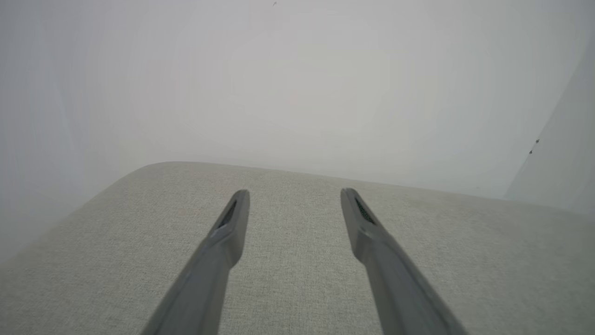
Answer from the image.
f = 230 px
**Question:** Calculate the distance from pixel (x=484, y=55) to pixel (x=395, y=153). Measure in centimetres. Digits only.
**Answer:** 31.4

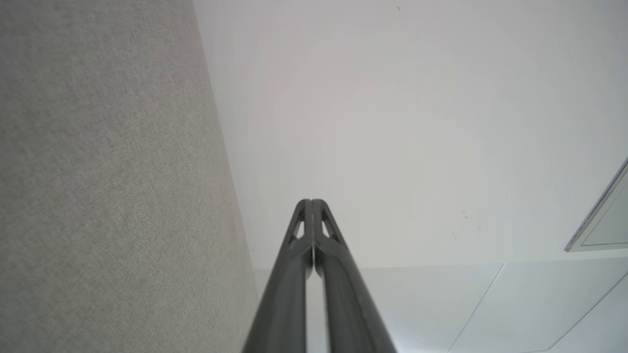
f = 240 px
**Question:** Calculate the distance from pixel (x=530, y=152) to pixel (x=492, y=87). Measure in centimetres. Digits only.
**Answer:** 20.6

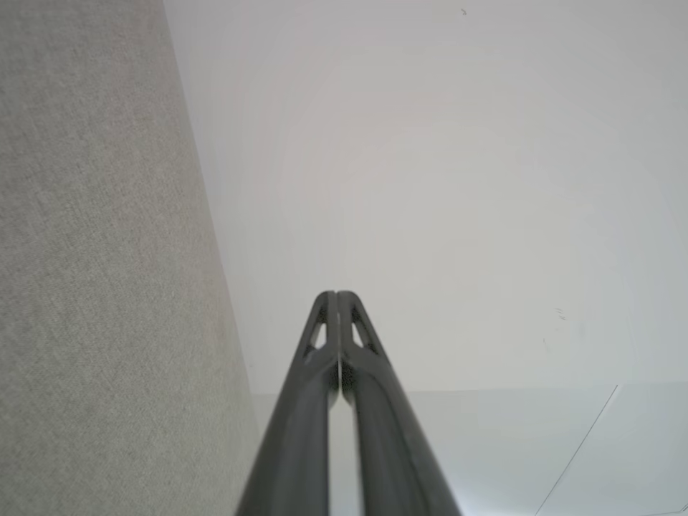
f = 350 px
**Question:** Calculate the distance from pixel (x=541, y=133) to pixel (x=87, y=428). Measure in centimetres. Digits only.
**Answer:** 58.7

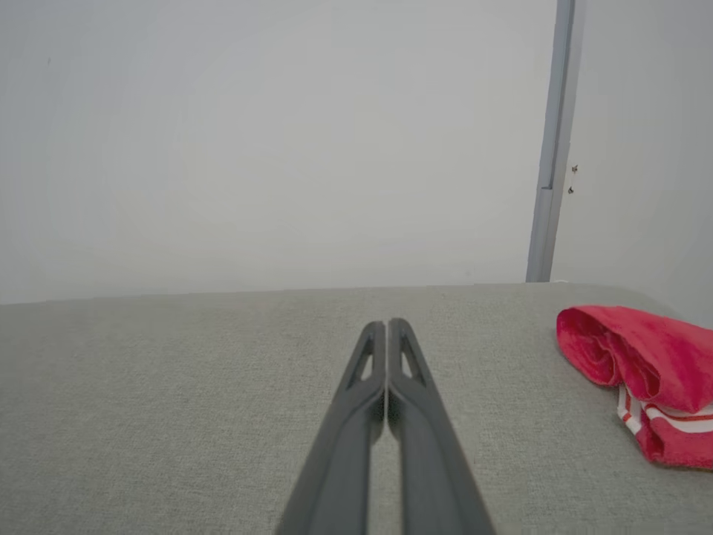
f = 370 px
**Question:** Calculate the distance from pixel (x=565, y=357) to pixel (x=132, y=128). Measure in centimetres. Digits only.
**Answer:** 69.0

